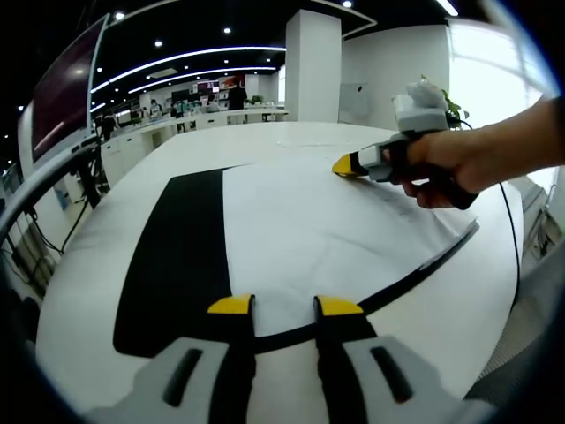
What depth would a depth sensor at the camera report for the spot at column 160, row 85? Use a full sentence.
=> The spot at column 160, row 85 appears at a camera distance of 14 ft.
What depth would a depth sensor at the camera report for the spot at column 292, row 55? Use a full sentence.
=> The spot at column 292, row 55 appears at a camera distance of 7 ft.
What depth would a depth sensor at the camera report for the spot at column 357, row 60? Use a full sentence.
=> The spot at column 357, row 60 appears at a camera distance of 8 ft.
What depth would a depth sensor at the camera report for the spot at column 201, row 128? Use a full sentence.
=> The spot at column 201, row 128 appears at a camera distance of 6 ft.
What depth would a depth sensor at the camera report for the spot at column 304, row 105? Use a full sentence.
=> The spot at column 304, row 105 appears at a camera distance of 8 ft.
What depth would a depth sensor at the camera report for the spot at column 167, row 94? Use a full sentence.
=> The spot at column 167, row 94 appears at a camera distance of 15 ft.
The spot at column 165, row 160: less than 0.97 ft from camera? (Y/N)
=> N
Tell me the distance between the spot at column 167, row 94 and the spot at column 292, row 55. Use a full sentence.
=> A string stretched from the spot at column 167, row 94 to the spot at column 292, row 55 would measure 17 ft.
